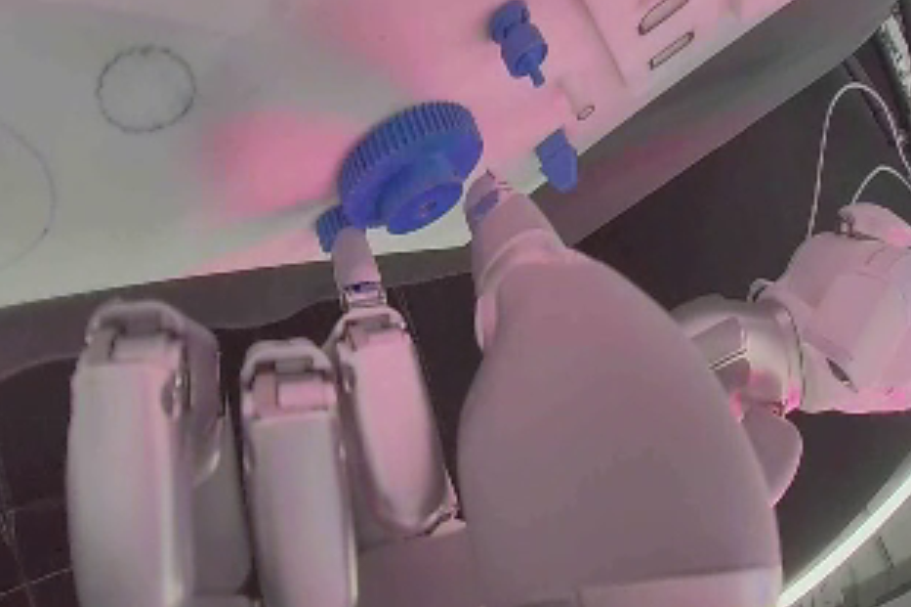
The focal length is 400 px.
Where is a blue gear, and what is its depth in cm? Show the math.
Position in the image: (411, 165)
Edge pixels: (343, 203), (479, 135)
Apparent size = √((479 − 343)² + (203 − 135)²) = 152 px
Real size ≈ 5.6 cm
Depth = focal length × real size ÷ apparent size = 400 × 5.6 ÷ 152 = 14.7 cm
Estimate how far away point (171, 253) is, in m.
0.130
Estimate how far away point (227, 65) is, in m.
0.079
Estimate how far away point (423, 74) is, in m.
0.122
